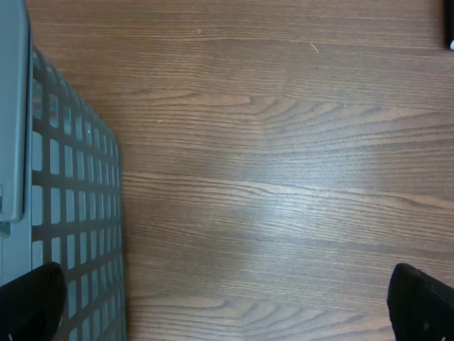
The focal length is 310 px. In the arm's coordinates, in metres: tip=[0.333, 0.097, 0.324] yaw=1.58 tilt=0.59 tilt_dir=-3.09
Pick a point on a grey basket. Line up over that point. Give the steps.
Grey basket: pixel (20, 167)
Going straight down, the gripper lands at: (229, 229)
Gap right in the picture ≈ -0.111 m
Gap up in the picture ≈ 0.045 m
Picture right, in the arm's axes = (cos(yaw), sin(yaw)) = (cos(1.58), sin(1.58)) = (-0.009, 1.000)
Picture up, in the arm's axes = (-sin(yaw), cos(yaw)) = (-1.000, -0.009)
Move = gap right × picture right + gap up × picture up = -0.111 × (-0.009, 1.000) + 0.045 × (-1.000, -0.009) = (-0.044, -0.111) m
Target = tip + move = (0.333, 0.097) + (-0.044, -0.111) = (0.289, -0.014) m
Length of the move = √((-0.044)² + (-0.111)²) = 0.119 m
Lined up already (within 0.02 m)? 0.119 ≥ 0.02, so no
